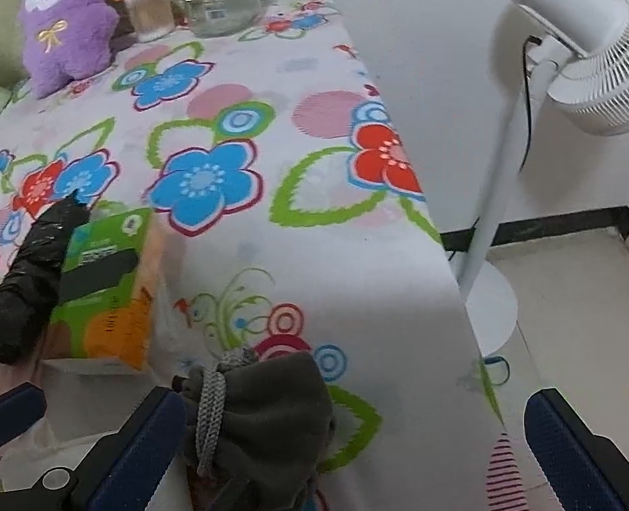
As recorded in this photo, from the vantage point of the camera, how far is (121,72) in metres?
0.409

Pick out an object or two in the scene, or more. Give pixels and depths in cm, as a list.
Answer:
- white fan (610, 45): 38.1 cm
- grey drawstring pouch (271, 418): 13.0 cm

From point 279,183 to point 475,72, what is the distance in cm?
57.8

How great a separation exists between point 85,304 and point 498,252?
43.88 inches

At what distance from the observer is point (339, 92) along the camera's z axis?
305 mm

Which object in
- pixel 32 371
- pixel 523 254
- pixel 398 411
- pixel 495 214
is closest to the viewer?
pixel 398 411

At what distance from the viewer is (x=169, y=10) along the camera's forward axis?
1.503 ft

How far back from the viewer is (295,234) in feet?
0.716

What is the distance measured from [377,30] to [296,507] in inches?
25.26

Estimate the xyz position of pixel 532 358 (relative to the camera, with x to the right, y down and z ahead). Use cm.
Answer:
(53.4, 25.2, 88.4)

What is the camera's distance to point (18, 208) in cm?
27.6

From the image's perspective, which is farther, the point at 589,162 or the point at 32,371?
the point at 589,162

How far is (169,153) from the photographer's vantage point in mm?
282

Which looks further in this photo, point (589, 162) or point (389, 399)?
point (589, 162)

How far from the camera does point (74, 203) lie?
217mm

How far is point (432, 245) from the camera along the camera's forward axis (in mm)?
203

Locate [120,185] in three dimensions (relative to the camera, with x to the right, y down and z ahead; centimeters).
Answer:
(-14.0, -5.1, 26.9)

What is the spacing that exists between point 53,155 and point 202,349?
0.276 meters
